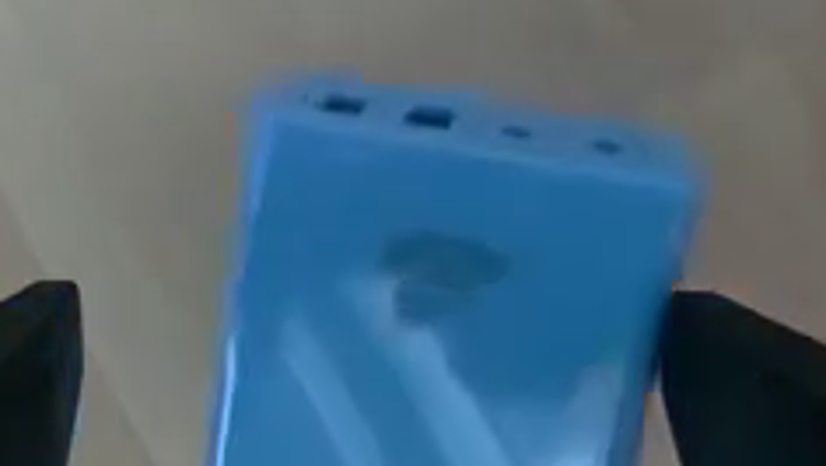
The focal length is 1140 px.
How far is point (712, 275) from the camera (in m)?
0.134
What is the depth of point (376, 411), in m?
0.108
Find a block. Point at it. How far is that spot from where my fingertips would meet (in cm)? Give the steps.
Where the fingertips would meet: at (367, 335), depth ~ 11.0 cm
Block: at (467, 229), depth ~ 10.3 cm
Forward = object depth - fingertip depth = 10.3 - 11.0 = -0.7 cm
Right of the fingertips ~ 0.9 cm
Down from the fingertips ~ -1.1 cm
Total distance = sqrt(forward**2 + right**2 + down**2) = sqrt((-0.7)**2 + 0.9**2 + (-1.1)**2) = 1.6 cm
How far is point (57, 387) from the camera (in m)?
0.097
